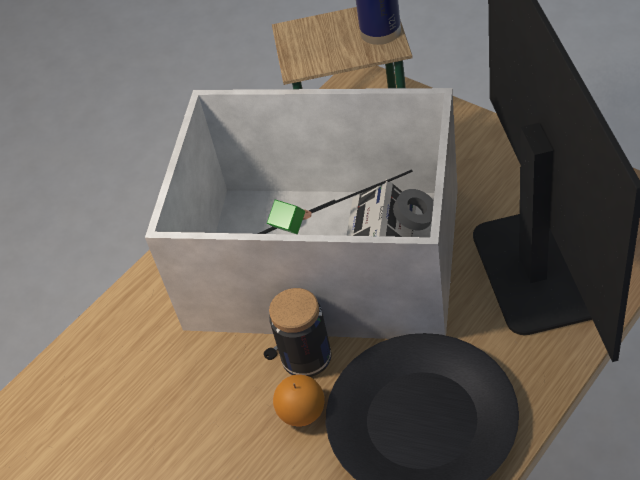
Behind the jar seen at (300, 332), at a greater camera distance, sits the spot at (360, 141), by 0.21 meters.
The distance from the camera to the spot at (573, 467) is 2.15 meters.
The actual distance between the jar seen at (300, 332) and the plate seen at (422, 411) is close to 0.20 meters.
